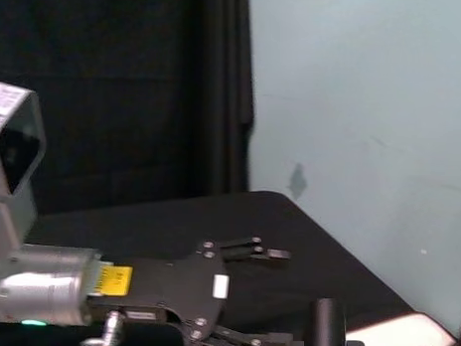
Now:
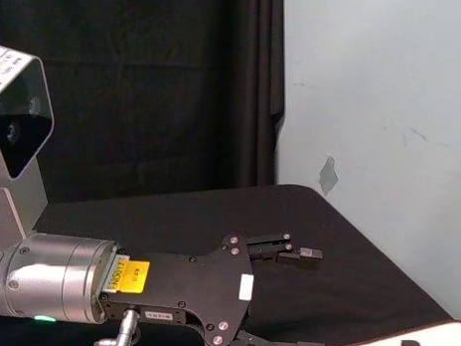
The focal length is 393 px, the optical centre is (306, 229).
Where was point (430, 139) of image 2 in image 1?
[388, 146]
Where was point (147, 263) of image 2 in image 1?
[129, 268]
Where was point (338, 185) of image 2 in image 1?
[307, 190]
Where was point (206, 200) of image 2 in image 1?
[180, 208]
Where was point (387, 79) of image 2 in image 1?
[349, 90]
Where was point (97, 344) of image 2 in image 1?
[84, 344]
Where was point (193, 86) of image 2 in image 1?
[164, 98]
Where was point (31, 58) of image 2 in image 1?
[26, 92]
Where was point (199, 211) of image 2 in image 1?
[173, 219]
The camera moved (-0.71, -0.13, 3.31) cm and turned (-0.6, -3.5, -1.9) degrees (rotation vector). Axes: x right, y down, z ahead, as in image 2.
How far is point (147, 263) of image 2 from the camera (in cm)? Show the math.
Match in image 1: (129, 268)
Lens distortion: small
With the camera's turn undone = (129, 268) rotated by (0.6, 3.5, 1.9) degrees = (156, 258)
Disparity in x = 156 − 147 = 9 px, too small to triangulate
Depth by eye ≈ 26.7 cm
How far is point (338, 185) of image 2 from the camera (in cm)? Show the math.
Match in image 1: (307, 190)
Lens distortion: small
With the camera's turn undone = (307, 190) rotated by (0.6, 3.5, 1.9) degrees = (332, 186)
Disparity in x = 332 − 338 = -6 px, too small to triangulate
Depth by eye ≈ 68.2 cm
